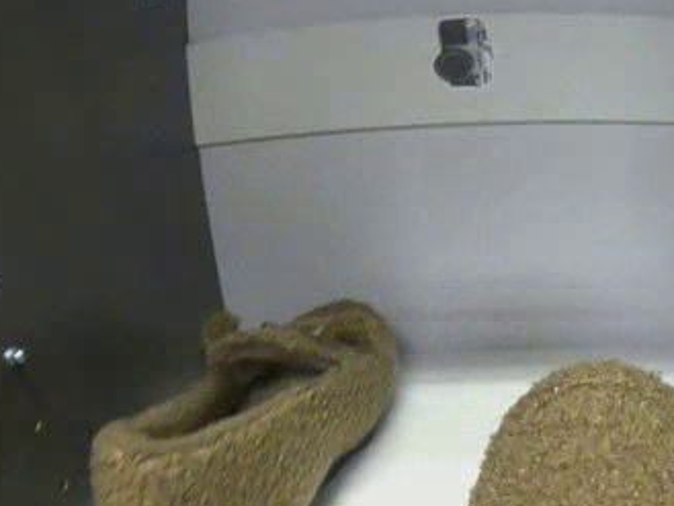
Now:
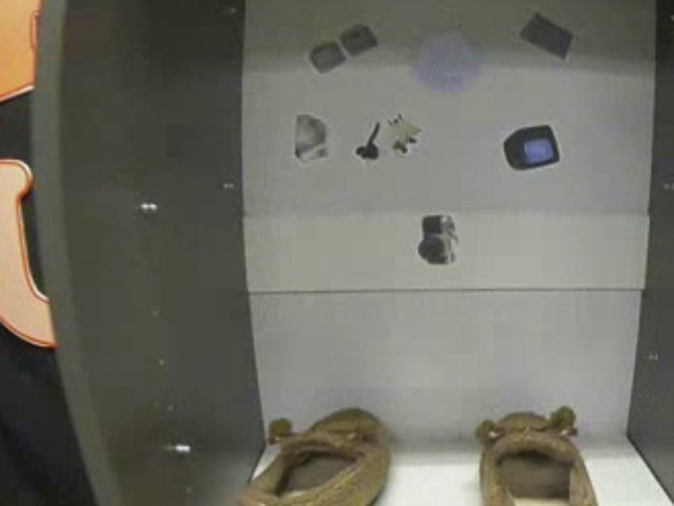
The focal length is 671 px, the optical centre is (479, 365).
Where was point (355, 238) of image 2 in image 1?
[342, 58]
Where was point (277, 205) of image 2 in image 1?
[231, 25]
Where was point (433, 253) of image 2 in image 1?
[456, 70]
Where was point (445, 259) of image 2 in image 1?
[474, 78]
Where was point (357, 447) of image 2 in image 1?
[325, 351]
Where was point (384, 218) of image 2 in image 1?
[382, 27]
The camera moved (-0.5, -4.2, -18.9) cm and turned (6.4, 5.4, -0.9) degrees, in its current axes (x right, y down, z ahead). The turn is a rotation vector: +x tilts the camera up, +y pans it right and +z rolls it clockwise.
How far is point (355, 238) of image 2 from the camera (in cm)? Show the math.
In image 1: (342, 58)
Lens distortion: too large to triangulate
Estimated depth ≈ 54.8 cm
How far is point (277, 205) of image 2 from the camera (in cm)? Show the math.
In image 1: (231, 25)
Lens distortion: too large to triangulate
Estimated depth ≈ 53.0 cm
